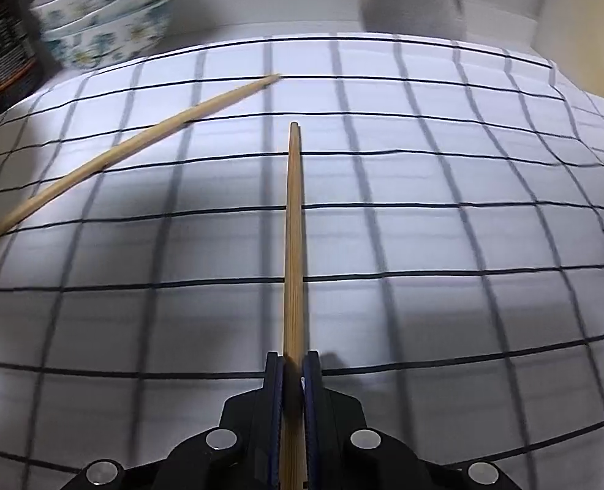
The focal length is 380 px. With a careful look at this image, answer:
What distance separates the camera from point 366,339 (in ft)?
0.438

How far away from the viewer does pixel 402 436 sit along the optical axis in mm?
111

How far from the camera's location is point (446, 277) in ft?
0.495

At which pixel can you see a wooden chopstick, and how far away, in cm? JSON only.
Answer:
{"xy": [293, 241], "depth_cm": 15.7}

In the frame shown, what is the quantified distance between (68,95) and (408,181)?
24.9 centimetres

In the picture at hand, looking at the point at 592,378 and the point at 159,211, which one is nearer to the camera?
the point at 592,378

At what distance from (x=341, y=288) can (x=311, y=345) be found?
0.089 ft

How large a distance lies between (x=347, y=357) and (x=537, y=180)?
0.158 metres

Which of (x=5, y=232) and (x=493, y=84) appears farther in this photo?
(x=493, y=84)

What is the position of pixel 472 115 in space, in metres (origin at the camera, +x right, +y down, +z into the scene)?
(0.116, -0.090, 0.228)

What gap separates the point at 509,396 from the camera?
0.390 feet

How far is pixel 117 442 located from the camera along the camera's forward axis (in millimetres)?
107

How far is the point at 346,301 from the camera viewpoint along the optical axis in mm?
143

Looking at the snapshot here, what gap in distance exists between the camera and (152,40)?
263mm

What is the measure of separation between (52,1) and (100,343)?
0.251 metres

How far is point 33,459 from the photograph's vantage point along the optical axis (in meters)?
0.098

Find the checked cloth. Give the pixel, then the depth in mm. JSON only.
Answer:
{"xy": [471, 290], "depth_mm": 147}

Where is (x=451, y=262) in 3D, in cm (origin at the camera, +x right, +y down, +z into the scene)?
(6.5, 0.7, 15.5)
